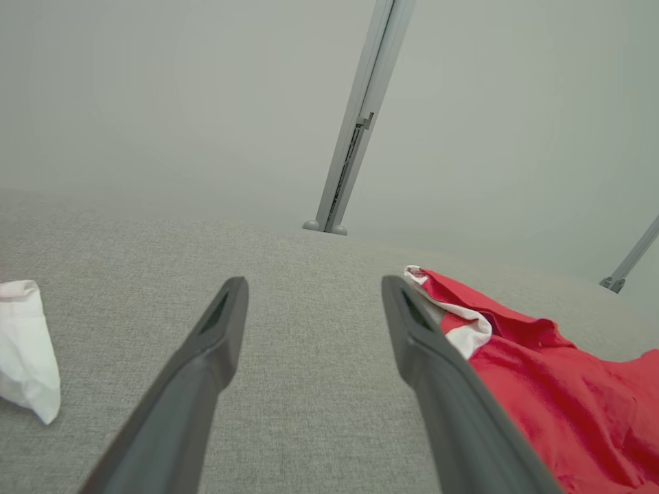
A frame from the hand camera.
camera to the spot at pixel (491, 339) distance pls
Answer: ~28.8 cm
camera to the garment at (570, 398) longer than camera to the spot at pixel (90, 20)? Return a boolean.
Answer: False
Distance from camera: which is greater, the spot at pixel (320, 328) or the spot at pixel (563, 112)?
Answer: The spot at pixel (563, 112)
